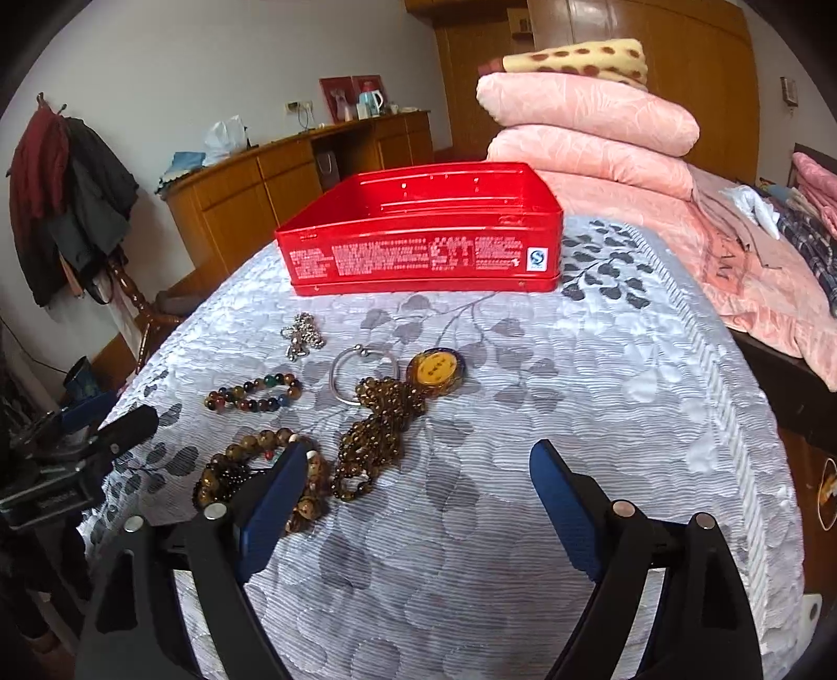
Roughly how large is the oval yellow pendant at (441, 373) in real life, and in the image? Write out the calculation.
Real span ≈ 3.3 cm
Edges: (416, 355), (458, 385)
Span in the image = sqrt((458 - 416)^2 + (385 - 355)^2) = 52 px
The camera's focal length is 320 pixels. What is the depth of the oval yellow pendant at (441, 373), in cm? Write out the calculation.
Depth = focal length * real span / span in the image = 320 * 3.3 / 52 = 20.3 cm
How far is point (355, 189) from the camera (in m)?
0.41
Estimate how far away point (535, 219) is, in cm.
20.7
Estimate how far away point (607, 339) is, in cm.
19.8
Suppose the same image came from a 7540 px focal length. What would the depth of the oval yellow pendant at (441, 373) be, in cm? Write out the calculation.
Depth = focal length * real span / span in the image = 7540 * 3.3 / 52 = 478.5 cm
